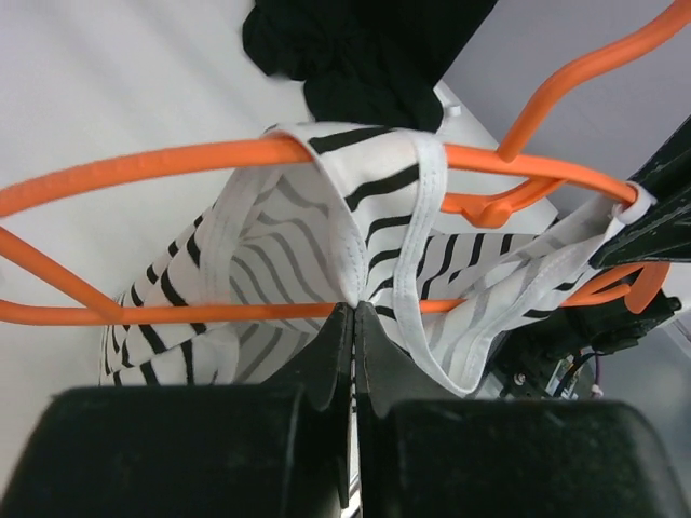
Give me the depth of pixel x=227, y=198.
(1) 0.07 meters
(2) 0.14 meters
2
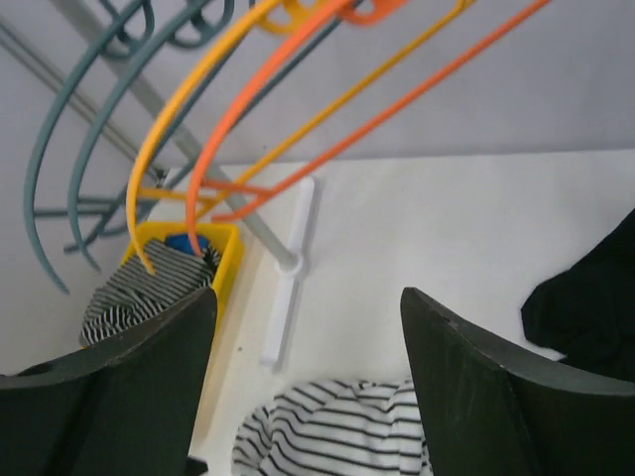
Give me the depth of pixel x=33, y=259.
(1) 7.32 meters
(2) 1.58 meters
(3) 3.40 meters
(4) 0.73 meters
4
